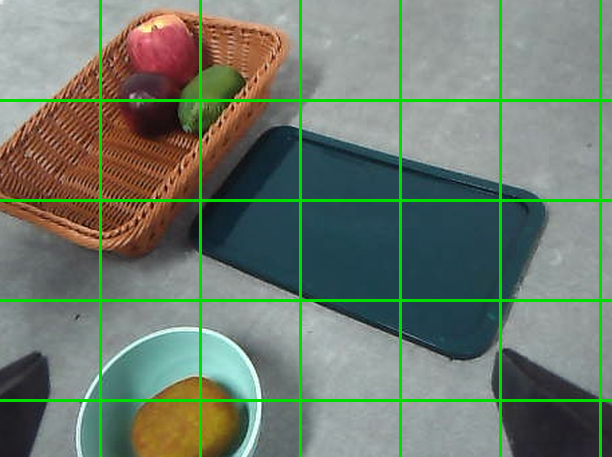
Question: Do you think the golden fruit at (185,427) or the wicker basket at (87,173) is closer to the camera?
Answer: golden fruit

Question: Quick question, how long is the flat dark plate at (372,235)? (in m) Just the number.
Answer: 0.270

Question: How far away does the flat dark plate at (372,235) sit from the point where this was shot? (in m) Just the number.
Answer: 0.500

